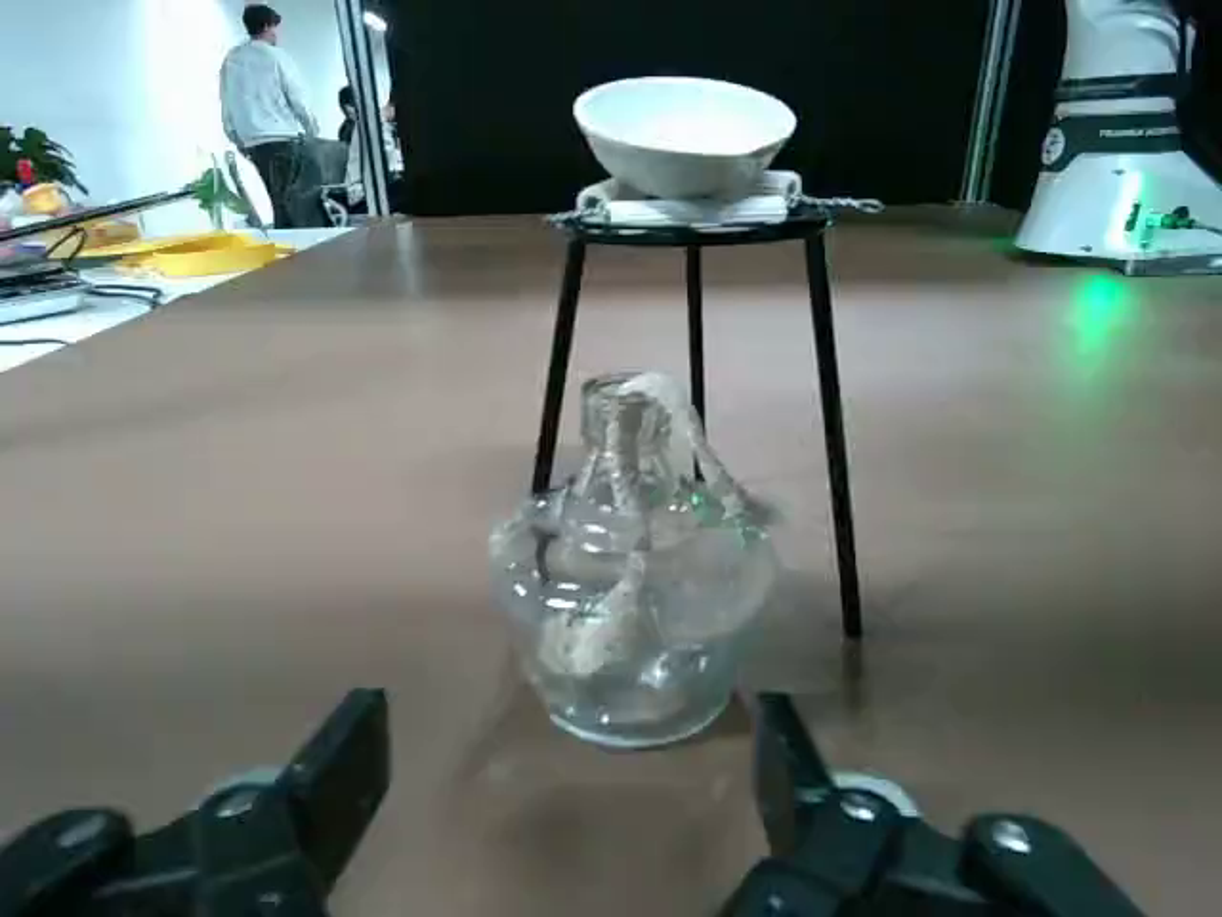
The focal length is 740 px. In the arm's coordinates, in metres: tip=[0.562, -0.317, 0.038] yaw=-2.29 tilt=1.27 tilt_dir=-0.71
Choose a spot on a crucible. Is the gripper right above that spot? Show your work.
Crucible: at (684, 149)
Where the gripper would land: (587, 838)
Gap right in the picture ≈ 0.031 m
Gap up in the picture ≈ 0.096 m
Picture right, in the arm's axes = (cos(yaw), sin(yaw)) = (cos(-2.29), sin(-2.29)) = (-0.659, -0.752)
Picture up, in the arm's axes = (-sin(yaw), cos(yaw)) = (0.752, -0.659)
Move = gap right × picture right + gap up × picture up = 0.031 × (-0.659, -0.752) + 0.096 × (0.752, -0.659) = (0.052, -0.087) m
Target = tip + move = (0.562, -0.317) + (0.052, -0.087) = (0.614, -0.404) m
Distance to move = √(0.052² + (-0.087)²) = 0.101 m
Lined up (within 0.02 m)? 0.101 ≥ 0.02, so no
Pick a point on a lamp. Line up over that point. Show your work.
Lamp: at (634, 661)
Where the gripper would land: (587, 838)
Gap right in the picture ≈ 0.012 m
Gap up in the picture ≈ 0.030 m
Picture right, in the arm's axes = (cos(yaw), sin(yaw)) = (cos(-2.29), sin(-2.29)) = (-0.659, -0.752)
Picture up, in the arm's axes = (-sin(yaw), cos(yaw)) = (0.752, -0.659)
Move = gap right × picture right + gap up × picture up = 0.012 × (-0.659, -0.752) + 0.030 × (0.752, -0.659) = (0.015, -0.029) m
Target = tip + move = (0.562, -0.317) + (0.015, -0.029) = (0.577, -0.346) m
Distance to move = √(0.015² + (-0.029)²) = 0.033 m
Lined up before the move (within 0.02 m)? 0.033 ≥ 0.02, so no
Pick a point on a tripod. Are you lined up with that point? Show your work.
Tripod: at (833, 459)
Where the gripper would land: (587, 838)
Gap right in the picture ≈ 0.074 m
Gap up in the picture ≈ 0.085 m
Picture right, in the arm's axes = (cos(yaw), sin(yaw)) = (cos(-2.29), sin(-2.29)) = (-0.659, -0.752)
Picture up, in the arm's axes = (-sin(yaw), cos(yaw)) = (0.752, -0.659)
Move = gap right × picture right + gap up × picture up = 0.074 × (-0.659, -0.752) + 0.085 × (0.752, -0.659) = (0.015, -0.112) m
Target = tip + move = (0.562, -0.317) + (0.015, -0.112) = (0.577, -0.429) m
Distance to move = √(0.015² + (-0.112)²) = 0.113 m
Lined up (within 0.02 m)? 0.113 ≥ 0.02, so no
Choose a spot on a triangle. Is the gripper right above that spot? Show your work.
Triangle: at (669, 213)
Where the gripper would land: (587, 838)
Gap right in the picture ≈ 0.027 m
Gap up in the picture ≈ 0.095 m
Picture right, in the arm's axes = (cos(yaw), sin(yaw)) = (cos(-2.29), sin(-2.29)) = (-0.659, -0.752)
Picture up, in the arm's axes = (-sin(yaw), cos(yaw)) = (0.752, -0.659)
Move = gap right × picture right + gap up × picture up = 0.027 × (-0.659, -0.752) + 0.095 × (0.752, -0.659) = (0.054, -0.083) m
Target = tip + move = (0.562, -0.317) + (0.054, -0.083) = (0.616, -0.400) m
Distance to move = √(0.054² + (-0.083)²) = 0.099 m
Lined up (within 0.02 m)? 0.099 ≥ 0.02, so no
